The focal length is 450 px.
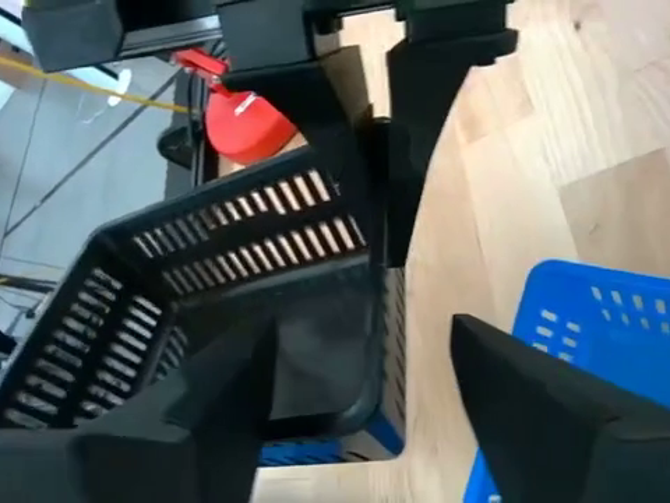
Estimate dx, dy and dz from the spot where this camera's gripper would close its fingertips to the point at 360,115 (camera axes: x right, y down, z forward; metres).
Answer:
(-0.001, -0.061, 0.026)

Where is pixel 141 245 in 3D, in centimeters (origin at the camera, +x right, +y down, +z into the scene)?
(-9.7, -0.3, 22.5)

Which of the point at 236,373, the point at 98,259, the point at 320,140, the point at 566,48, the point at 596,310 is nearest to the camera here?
the point at 236,373

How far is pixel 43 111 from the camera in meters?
4.216

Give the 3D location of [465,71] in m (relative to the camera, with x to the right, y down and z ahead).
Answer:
(0.031, -0.043, 0.110)

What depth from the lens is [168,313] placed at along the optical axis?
24.2cm

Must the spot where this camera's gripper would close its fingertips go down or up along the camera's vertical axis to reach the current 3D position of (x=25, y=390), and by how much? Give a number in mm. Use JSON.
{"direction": "down", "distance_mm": 37}

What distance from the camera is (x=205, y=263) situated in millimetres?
225

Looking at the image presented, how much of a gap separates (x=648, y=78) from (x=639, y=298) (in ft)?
0.397

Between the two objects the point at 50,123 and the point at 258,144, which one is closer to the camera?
the point at 258,144

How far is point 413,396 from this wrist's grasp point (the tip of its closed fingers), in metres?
0.165

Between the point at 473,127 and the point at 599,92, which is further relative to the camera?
the point at 473,127

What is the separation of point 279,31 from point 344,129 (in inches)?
1.19

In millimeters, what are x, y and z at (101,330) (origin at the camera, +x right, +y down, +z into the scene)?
(-113, 38, 216)

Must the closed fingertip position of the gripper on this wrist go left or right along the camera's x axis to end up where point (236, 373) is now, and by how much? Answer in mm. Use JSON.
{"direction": "left", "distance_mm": 24}

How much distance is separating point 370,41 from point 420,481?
316mm

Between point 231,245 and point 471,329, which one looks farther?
point 231,245

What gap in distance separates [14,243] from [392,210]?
4.554 metres

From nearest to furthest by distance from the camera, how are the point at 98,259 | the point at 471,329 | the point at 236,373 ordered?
the point at 236,373 < the point at 471,329 < the point at 98,259

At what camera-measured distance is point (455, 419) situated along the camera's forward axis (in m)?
0.239

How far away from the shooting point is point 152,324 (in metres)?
0.237

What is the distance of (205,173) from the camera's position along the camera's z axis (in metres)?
0.455

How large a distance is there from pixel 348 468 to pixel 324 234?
15.8cm

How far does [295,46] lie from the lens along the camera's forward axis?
0.356 ft

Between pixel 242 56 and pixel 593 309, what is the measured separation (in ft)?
0.565

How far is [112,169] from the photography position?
284.0 centimetres

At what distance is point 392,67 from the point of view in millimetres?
110
